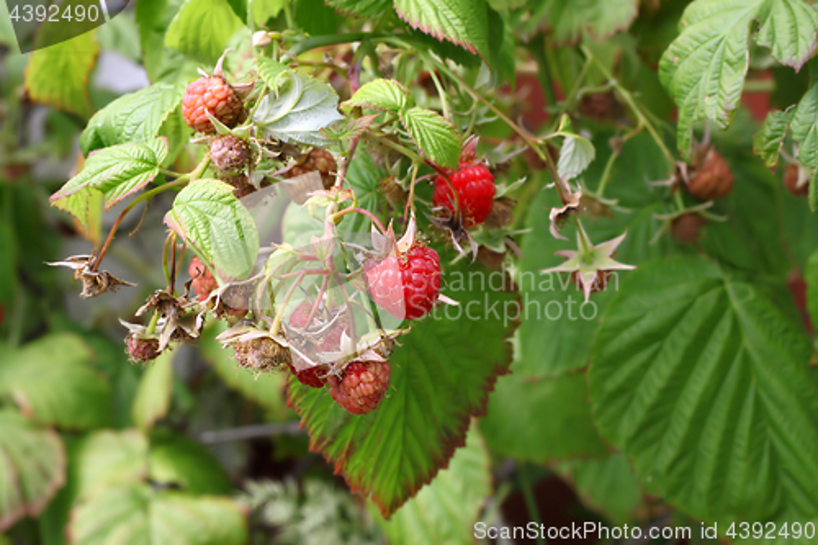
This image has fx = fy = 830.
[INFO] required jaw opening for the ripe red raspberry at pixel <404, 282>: 1.7 cm
